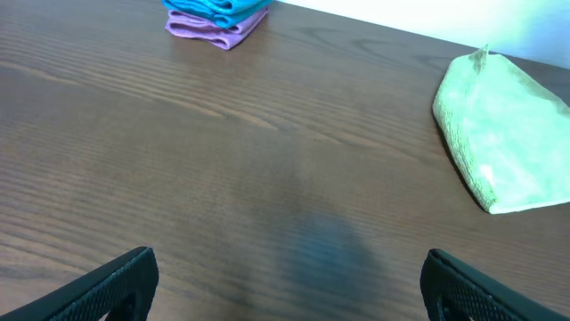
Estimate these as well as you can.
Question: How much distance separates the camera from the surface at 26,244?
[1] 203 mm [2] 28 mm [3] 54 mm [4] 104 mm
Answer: 1

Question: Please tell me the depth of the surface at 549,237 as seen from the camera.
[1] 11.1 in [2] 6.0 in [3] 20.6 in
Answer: 1

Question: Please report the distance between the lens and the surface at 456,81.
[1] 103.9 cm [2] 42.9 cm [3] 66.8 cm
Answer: 2

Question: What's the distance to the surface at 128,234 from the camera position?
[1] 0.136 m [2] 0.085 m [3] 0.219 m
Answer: 3

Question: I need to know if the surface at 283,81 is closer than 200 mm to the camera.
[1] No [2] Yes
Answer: 1

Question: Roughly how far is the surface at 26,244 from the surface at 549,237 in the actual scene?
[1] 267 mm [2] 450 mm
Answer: 2

